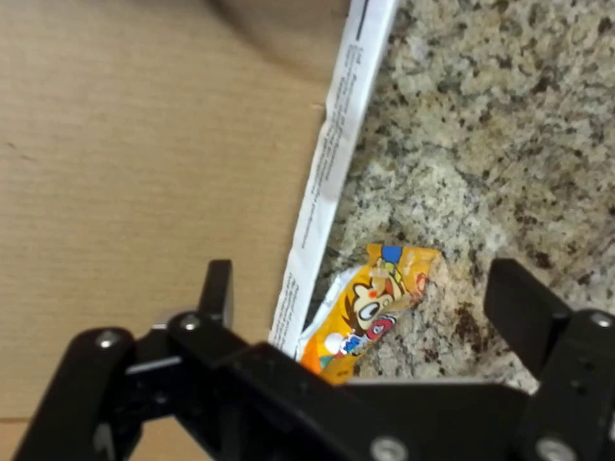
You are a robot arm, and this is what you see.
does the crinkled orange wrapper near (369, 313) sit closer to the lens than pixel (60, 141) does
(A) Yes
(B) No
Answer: (B) No
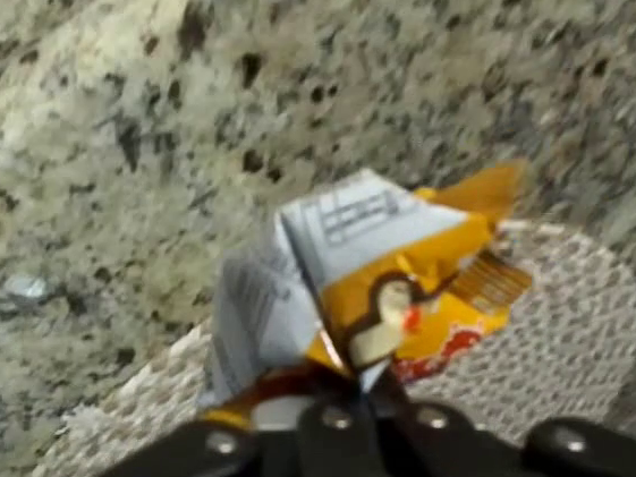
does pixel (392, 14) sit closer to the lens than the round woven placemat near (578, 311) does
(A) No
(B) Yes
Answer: (B) Yes
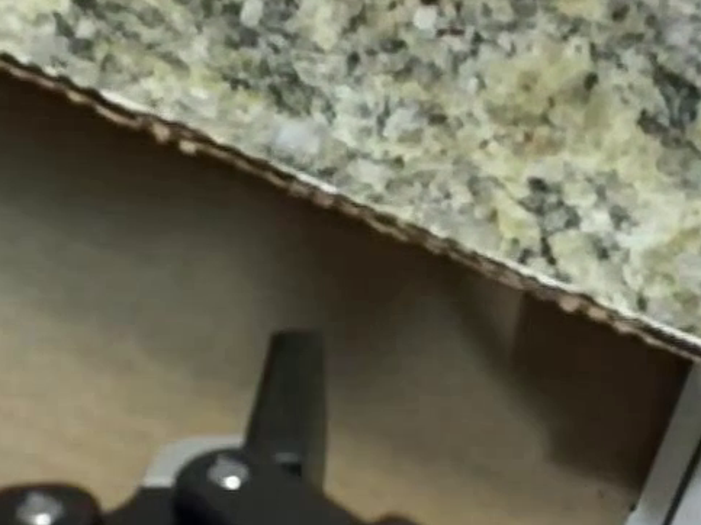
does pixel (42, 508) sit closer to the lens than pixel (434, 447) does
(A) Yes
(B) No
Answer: (A) Yes
